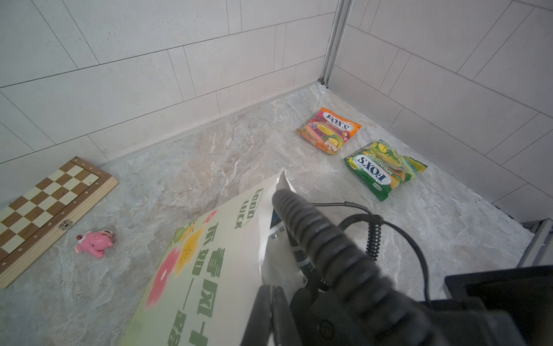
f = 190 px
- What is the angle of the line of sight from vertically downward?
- 39 degrees
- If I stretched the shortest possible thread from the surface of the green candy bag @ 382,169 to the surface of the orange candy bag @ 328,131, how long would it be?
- 3.0 cm
